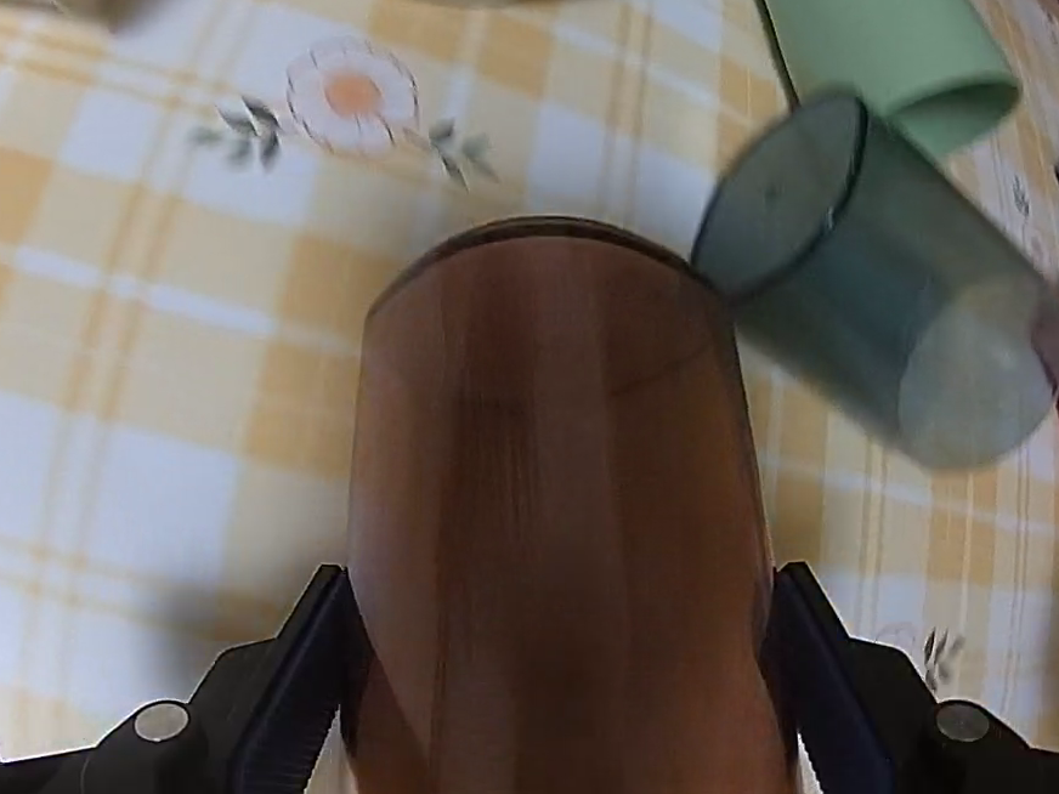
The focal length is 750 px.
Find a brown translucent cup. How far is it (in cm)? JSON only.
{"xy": [561, 720], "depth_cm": 7.7}
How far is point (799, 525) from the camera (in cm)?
20.0
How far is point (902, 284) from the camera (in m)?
0.153
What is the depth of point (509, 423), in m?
0.093
